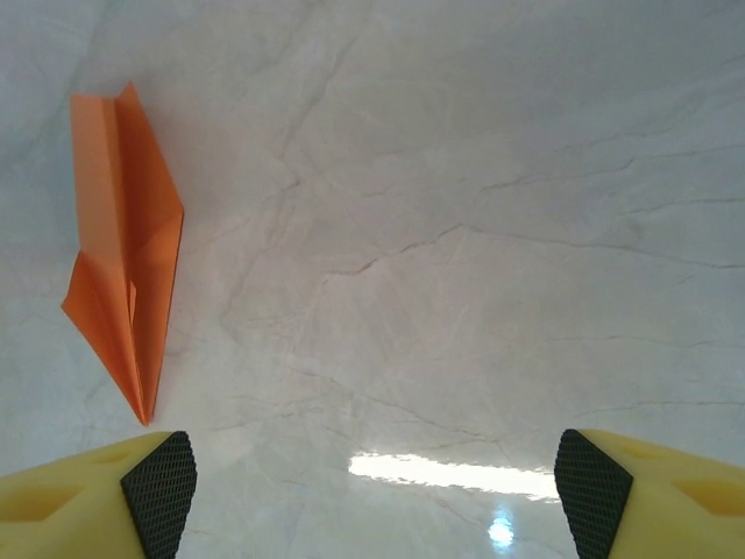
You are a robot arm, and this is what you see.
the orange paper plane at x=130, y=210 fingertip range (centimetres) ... 25
